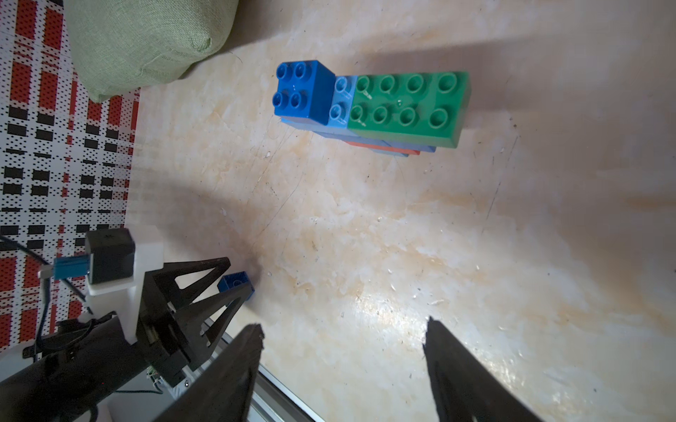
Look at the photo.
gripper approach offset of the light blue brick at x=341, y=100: 0.103m
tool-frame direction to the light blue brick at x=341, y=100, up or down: up
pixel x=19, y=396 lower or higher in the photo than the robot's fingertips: lower
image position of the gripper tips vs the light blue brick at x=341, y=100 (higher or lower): lower
